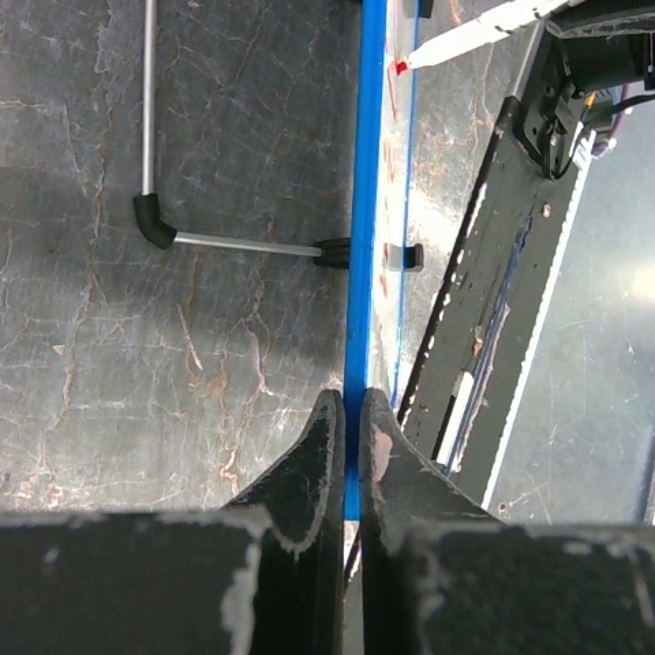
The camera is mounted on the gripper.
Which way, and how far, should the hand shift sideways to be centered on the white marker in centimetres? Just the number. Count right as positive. 5.1
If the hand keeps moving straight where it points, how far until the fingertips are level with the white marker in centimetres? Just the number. 12.0
